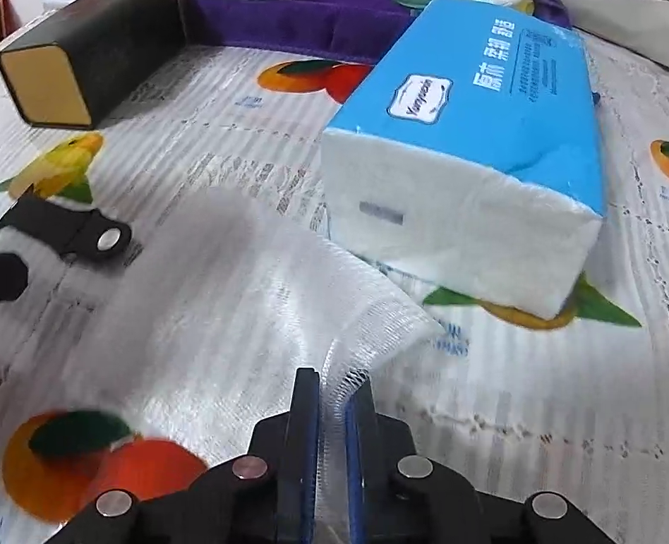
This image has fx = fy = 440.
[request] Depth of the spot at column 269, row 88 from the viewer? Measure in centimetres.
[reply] The estimated depth of the spot at column 269, row 88 from the camera is 24.1 cm.
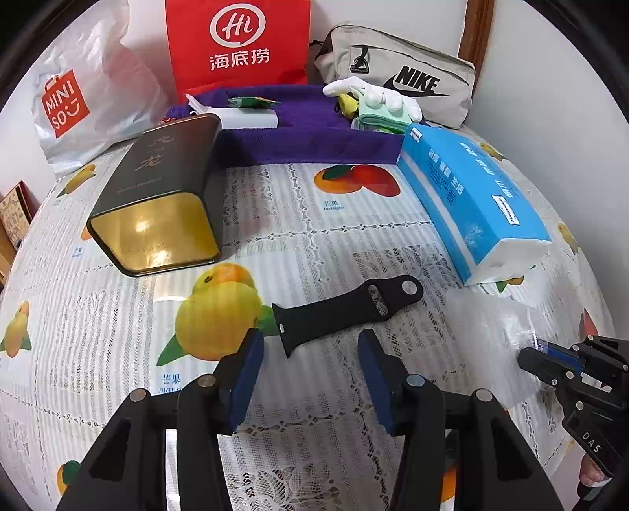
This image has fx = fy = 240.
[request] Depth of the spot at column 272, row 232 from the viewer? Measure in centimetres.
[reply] The estimated depth of the spot at column 272, row 232 from the camera is 17.0 cm.
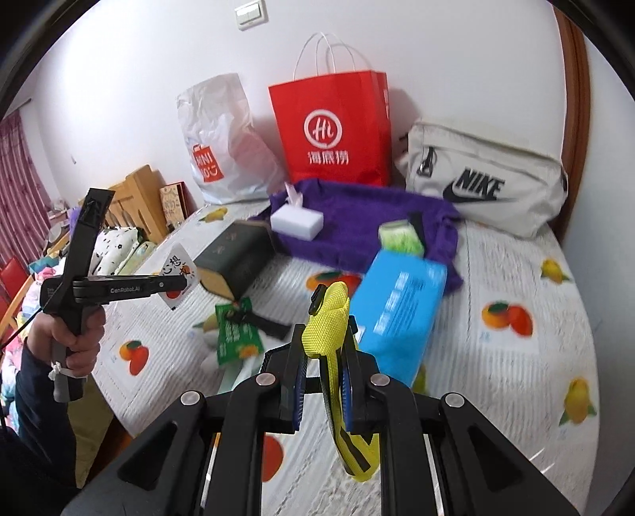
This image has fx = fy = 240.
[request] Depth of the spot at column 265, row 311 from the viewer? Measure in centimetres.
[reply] The estimated depth of the spot at column 265, row 311 from the camera is 32.5 cm.
